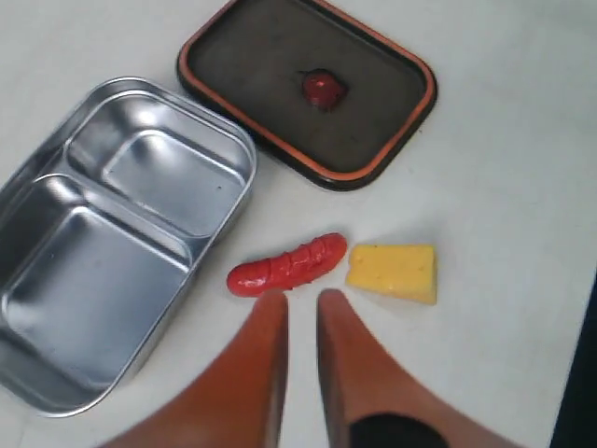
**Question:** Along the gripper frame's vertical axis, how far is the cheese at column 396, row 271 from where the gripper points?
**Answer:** The gripper should go 9.0 centimeters down.

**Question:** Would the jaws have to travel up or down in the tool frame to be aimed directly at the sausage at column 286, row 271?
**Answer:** It's down.

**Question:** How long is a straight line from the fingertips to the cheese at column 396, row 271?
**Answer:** About 22.3 centimeters straight-line.

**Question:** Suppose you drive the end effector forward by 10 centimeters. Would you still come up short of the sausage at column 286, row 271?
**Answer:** yes

